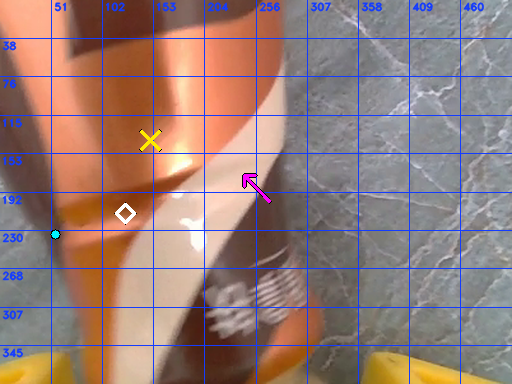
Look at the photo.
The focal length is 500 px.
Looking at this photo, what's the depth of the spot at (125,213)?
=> Somewhere near 6.2 cm.
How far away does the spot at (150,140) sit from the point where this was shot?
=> It's 6.1 cm away.
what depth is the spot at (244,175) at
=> The camera is 6.5 cm from the spot at (244,175).
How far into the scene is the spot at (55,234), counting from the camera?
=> Depth: 6.5 cm.
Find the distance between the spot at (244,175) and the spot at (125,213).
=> The distance is about 1.6 cm.
